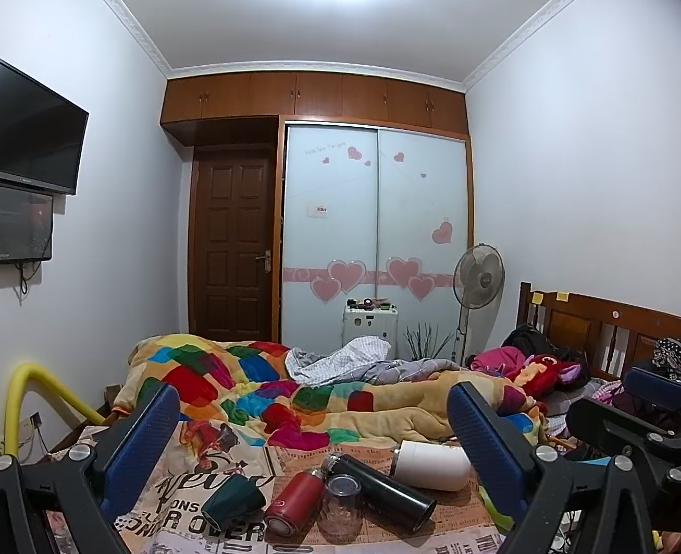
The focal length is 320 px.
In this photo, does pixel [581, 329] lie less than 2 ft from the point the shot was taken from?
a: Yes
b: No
b
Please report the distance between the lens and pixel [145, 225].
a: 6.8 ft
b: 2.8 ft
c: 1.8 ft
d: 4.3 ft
a
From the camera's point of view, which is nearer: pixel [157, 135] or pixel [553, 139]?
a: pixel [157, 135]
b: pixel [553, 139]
b
